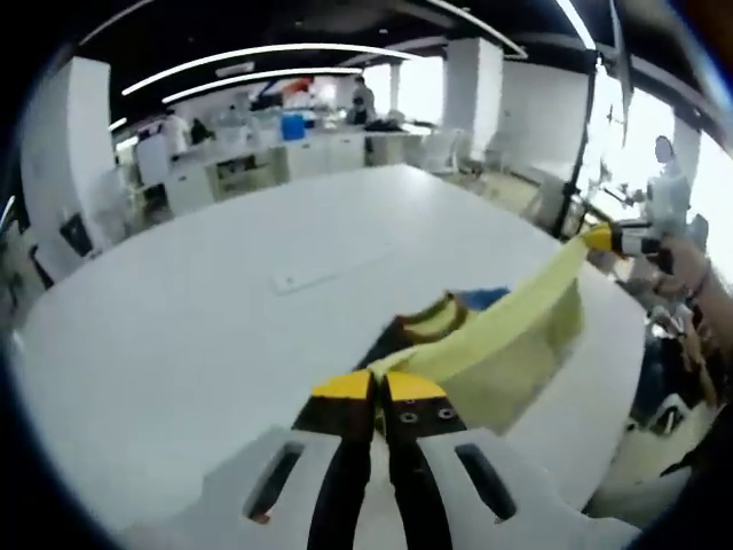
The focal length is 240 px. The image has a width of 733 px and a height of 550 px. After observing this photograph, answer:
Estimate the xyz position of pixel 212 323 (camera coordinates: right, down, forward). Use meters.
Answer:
(-0.275, 0.090, 0.336)

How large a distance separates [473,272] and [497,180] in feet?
12.980

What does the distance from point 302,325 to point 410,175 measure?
2.687 feet

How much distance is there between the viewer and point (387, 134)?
225.9 cm

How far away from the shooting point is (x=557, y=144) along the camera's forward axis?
2929 millimetres

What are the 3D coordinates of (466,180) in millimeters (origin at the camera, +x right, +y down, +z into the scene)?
(1373, -1354, 3323)

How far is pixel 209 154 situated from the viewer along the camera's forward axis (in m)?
1.795

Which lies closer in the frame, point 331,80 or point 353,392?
point 353,392

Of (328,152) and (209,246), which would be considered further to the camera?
(328,152)

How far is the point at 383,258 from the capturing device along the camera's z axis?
489 mm

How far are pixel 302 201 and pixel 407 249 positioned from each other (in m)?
0.400

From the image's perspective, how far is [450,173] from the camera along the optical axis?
2433 millimetres

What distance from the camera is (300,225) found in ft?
1.959

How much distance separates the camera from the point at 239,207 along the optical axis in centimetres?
70.1

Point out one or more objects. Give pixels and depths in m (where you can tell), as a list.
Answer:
- garment [504, 344]
- brown-yellow collar [434, 317]: 0.363 m
- white table [206, 344]: 0.302 m
- strip [300, 275]: 0.440 m

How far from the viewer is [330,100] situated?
4665 mm

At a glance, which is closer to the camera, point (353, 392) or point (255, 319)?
point (353, 392)

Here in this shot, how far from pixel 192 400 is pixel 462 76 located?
482.3 cm
